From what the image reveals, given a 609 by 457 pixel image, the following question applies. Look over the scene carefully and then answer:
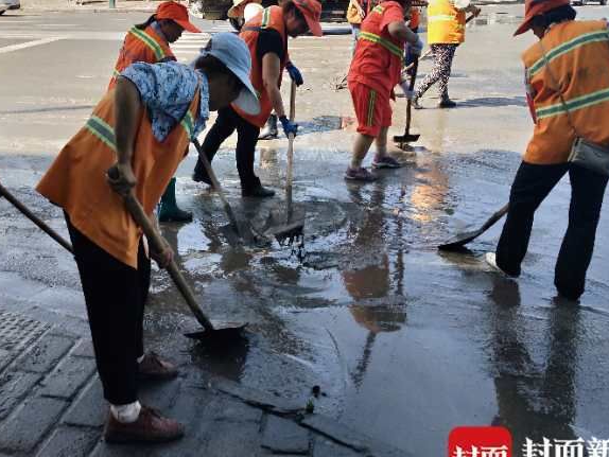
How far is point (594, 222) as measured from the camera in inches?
145

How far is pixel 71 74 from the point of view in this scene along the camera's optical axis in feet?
35.5

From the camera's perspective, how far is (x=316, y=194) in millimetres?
5546

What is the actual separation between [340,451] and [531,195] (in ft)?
6.62

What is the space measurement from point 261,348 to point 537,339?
139 cm

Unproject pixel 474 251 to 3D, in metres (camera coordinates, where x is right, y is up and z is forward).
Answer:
(1.14, -0.15, 4.53)

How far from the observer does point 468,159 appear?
6.74 metres

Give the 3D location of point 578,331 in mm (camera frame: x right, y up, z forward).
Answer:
(1400, -524, 3520)

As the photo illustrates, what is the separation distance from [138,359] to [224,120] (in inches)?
111

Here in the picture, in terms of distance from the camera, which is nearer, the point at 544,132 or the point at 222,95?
the point at 222,95

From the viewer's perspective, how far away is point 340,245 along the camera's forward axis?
4554 millimetres

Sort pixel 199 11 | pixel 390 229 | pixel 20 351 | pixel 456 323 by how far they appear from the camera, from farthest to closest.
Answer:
pixel 199 11
pixel 390 229
pixel 456 323
pixel 20 351

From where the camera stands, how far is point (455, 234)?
15.8ft

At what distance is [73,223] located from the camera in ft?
7.20

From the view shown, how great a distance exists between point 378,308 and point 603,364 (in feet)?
3.66

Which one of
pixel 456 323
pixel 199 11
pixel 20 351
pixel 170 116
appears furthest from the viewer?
pixel 199 11

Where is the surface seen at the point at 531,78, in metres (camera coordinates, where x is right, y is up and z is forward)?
(1.22, 0.81, 3.64)

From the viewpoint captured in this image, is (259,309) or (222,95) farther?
(259,309)

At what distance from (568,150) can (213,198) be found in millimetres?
2823

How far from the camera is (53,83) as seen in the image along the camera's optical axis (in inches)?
396

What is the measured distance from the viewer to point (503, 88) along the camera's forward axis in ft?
35.2

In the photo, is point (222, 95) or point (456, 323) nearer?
point (222, 95)

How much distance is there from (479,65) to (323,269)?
33.6 feet
